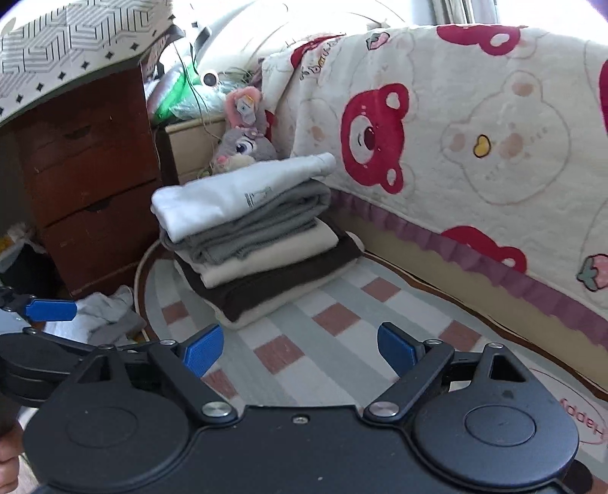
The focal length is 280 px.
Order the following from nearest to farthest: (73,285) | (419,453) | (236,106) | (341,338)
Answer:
(419,453) → (341,338) → (73,285) → (236,106)

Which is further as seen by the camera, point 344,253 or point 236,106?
point 236,106

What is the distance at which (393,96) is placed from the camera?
474 millimetres

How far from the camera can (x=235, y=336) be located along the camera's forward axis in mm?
506

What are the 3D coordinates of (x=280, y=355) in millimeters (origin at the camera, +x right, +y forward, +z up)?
(-27, 460, -158)

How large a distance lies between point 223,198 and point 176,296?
34.9 cm

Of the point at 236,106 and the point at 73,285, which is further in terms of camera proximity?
the point at 236,106

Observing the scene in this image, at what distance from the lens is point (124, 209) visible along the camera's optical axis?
0.599 meters

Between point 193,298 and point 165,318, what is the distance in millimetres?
84

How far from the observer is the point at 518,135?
290mm

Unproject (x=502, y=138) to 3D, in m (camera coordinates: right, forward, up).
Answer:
(0.312, 0.318, 0.188)

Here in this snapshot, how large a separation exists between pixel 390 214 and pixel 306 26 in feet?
3.662

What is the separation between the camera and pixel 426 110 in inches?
16.65

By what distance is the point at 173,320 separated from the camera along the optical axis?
1.915 feet

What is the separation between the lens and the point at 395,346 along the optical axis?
10.6cm

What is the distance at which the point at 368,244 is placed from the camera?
0.690 metres

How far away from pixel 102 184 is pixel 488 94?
0.790 metres

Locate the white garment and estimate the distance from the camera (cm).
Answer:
(228,194), 42.8 cm
